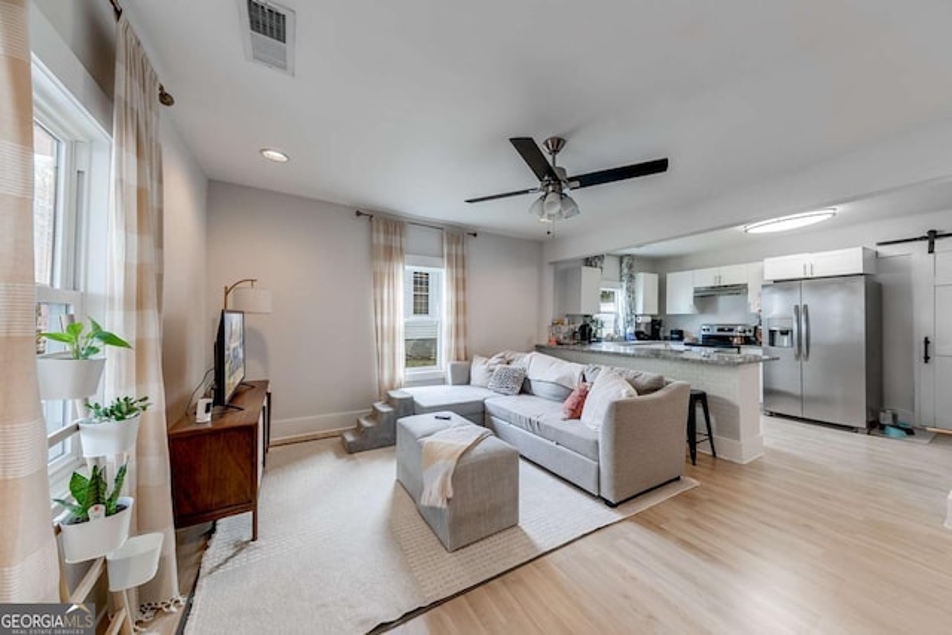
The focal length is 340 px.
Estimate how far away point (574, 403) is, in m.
3.070
